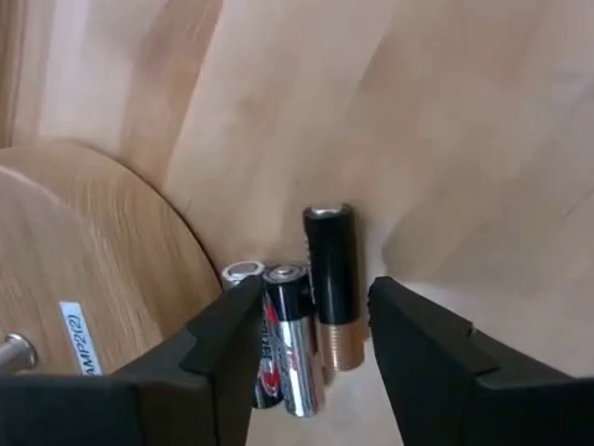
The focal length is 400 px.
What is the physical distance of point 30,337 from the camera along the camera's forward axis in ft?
0.468

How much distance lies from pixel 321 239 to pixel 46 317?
0.102 m

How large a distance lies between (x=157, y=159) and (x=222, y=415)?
99mm

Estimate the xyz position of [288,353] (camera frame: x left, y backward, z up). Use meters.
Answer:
(0.002, -0.118, -0.039)

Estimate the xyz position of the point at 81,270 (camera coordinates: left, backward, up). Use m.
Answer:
(0.067, -0.122, -0.015)

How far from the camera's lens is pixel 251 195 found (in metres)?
0.129

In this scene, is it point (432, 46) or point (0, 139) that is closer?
point (432, 46)

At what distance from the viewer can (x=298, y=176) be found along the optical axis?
0.399 ft

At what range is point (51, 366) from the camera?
0.142 metres

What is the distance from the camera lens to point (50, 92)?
14.6 cm

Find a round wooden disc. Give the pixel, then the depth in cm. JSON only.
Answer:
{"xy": [35, 266], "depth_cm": 12.9}

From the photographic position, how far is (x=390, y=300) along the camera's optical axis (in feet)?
0.296

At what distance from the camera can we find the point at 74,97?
5.60 inches

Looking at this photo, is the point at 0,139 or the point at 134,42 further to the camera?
the point at 0,139

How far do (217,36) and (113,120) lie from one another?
0.051 m

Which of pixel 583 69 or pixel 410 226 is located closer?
pixel 583 69

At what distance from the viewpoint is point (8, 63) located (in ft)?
0.487

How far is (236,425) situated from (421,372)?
0.118 ft
